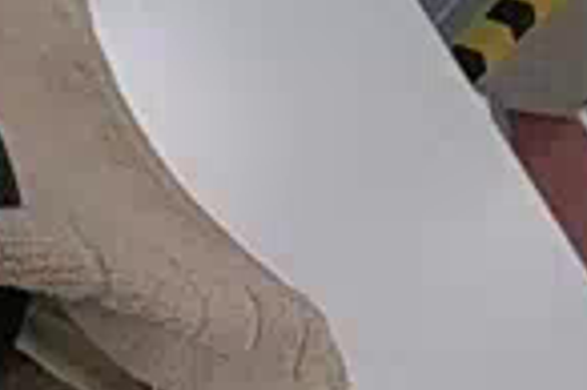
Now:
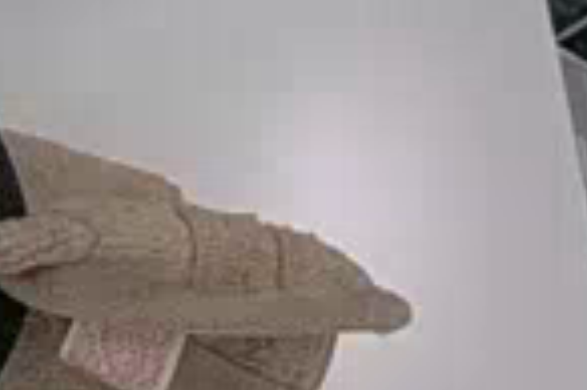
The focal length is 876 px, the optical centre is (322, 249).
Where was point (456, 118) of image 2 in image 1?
out of view
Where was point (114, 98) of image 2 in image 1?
out of view
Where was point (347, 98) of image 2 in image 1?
out of view
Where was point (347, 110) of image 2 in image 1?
out of view
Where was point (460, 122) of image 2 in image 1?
out of view
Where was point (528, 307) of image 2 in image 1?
out of view
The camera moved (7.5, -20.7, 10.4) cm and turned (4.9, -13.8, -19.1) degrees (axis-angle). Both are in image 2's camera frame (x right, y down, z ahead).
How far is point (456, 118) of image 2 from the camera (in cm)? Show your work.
Same point in image 1: out of view, so can't triangulate
Depth by eye ~ 53.3 cm
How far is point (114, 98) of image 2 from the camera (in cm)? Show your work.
Same point in image 1: out of view, so can't triangulate
Depth by eye ~ 38.7 cm
